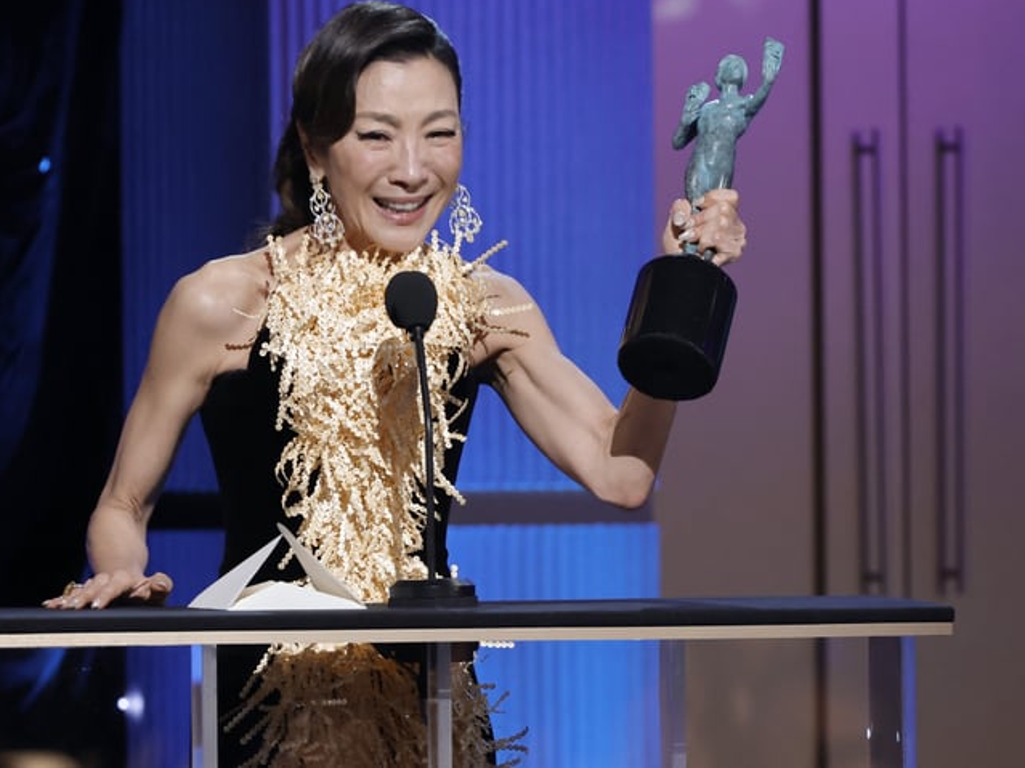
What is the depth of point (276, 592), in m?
9.806
